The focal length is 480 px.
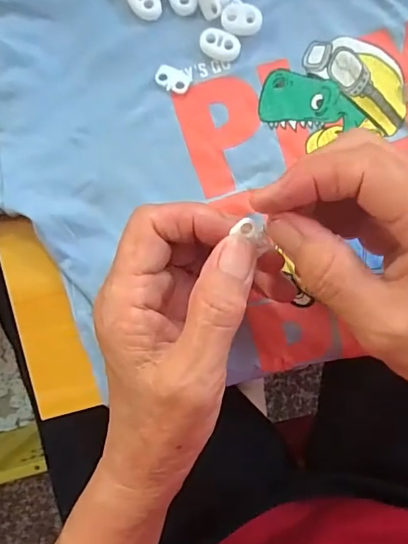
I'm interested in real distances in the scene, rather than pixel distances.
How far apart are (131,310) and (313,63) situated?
18.2 cm

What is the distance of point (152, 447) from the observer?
0.20 m

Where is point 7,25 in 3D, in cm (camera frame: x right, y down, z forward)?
(-10.4, -13.2, 28.7)

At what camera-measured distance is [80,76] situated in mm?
286

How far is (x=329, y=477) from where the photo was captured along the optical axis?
42.3 cm

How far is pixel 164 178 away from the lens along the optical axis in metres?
0.28

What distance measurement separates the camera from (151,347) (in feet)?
0.66

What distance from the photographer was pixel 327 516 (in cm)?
33.2

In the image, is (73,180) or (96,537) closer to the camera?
(96,537)

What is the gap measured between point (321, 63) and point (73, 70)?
5.47 inches

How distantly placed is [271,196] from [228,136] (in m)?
0.10

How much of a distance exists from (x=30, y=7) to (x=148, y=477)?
256mm

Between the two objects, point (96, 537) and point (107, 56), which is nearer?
point (96, 537)

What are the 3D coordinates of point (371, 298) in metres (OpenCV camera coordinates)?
(0.065, 0.010, 0.180)

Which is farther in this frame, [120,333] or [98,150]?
[98,150]

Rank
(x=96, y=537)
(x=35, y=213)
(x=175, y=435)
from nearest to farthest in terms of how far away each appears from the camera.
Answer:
(x=175, y=435)
(x=96, y=537)
(x=35, y=213)

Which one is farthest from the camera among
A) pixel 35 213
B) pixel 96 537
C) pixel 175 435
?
pixel 35 213

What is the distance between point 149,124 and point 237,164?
54 millimetres

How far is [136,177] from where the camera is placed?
0.28 meters

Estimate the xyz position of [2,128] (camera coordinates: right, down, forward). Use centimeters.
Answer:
(-10.7, -7.6, 28.2)

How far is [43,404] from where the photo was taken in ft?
0.90

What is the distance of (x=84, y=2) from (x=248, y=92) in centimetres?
10.2

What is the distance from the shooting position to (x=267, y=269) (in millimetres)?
228
